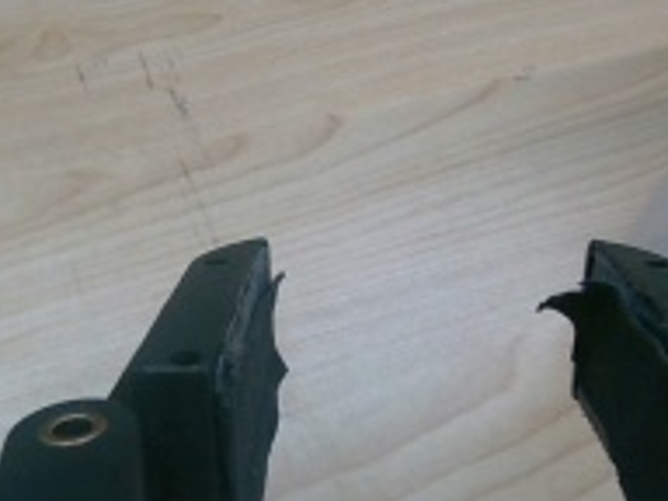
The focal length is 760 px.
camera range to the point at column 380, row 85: 10.7 inches
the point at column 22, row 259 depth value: 8.5 inches
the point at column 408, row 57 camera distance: 11.1 inches
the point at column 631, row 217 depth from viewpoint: 9.8 inches
